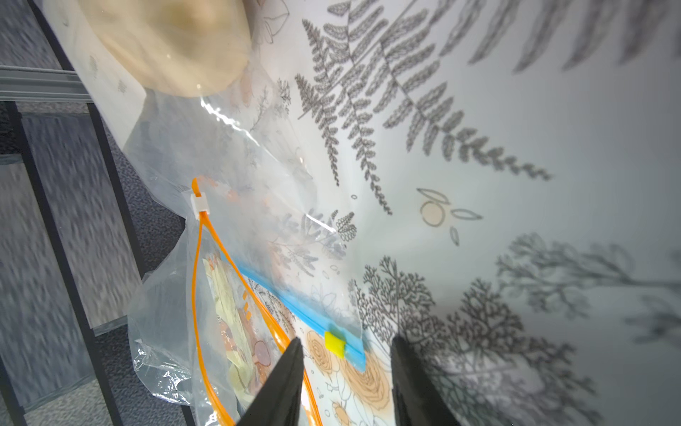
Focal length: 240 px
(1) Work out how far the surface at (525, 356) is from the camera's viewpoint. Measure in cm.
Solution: about 6.2 cm
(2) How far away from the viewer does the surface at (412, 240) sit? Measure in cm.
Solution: about 8.1 cm
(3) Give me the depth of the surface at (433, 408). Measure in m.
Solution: about 0.062 m
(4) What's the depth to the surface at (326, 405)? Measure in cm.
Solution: about 16.2 cm
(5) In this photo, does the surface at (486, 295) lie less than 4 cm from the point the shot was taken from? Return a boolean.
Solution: false
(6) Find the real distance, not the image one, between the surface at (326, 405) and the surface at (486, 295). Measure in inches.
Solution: about 5.8 in
